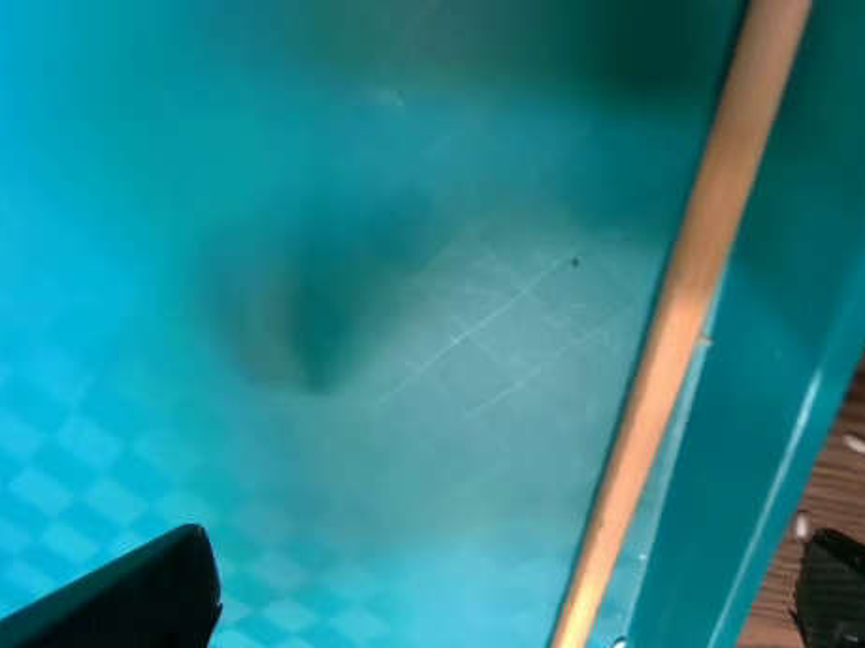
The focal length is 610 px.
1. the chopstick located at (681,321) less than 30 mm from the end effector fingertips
nope
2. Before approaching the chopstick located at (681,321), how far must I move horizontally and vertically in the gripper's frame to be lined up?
right 28 mm, then up 34 mm
